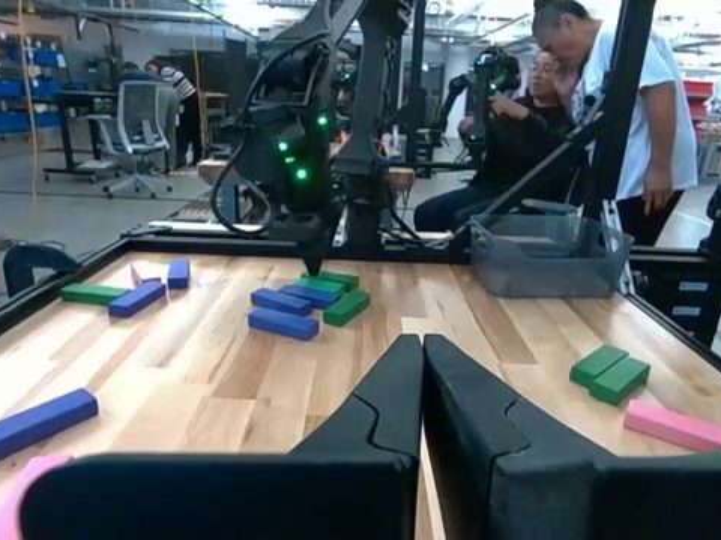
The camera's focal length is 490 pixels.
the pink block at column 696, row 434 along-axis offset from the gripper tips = 21.1 centimeters
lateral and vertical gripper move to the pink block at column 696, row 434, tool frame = right: 23.2 centimeters, then down: 18.7 centimeters
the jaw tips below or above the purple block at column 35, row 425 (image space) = above
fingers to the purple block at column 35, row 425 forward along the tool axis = 18.8 centimeters
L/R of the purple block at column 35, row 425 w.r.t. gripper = left
